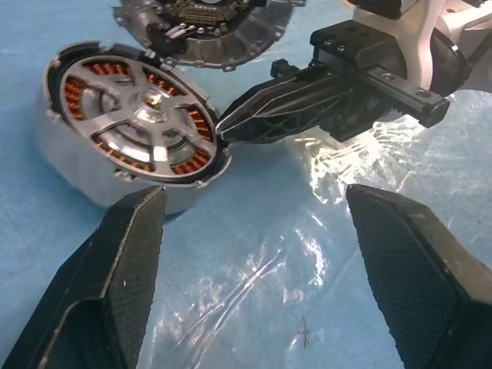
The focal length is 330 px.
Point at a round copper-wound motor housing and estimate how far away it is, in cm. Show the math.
Pixel: (126, 126)
Edges: (53, 58), (197, 196)
Size in pixels = sqrt((197 - 53)^2 + (196 - 58)^2) = 199 px
Physical size: about 9.0 cm
Depth = focal length * physical size / size in pixels = 330 * 9.0 / 199 = 14.9 cm
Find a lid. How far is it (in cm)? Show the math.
Pixel: (211, 13)
Edges: (115, 15), (290, 15)
Size in pixels = 290 - 115 = 175 px
Physical size: about 8.4 cm
Depth = focal length * physical size / size in pixels = 330 * 8.4 / 175 = 15.8 cm
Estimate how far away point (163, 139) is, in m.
0.154
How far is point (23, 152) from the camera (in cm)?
16.1
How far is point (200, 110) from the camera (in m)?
0.177
